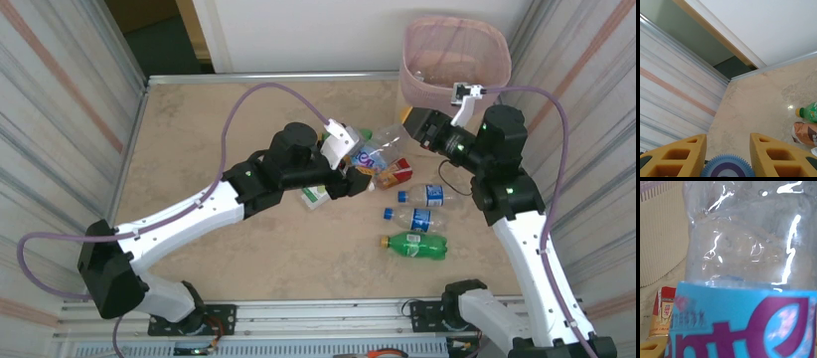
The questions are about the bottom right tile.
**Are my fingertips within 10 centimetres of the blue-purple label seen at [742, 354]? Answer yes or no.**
Yes

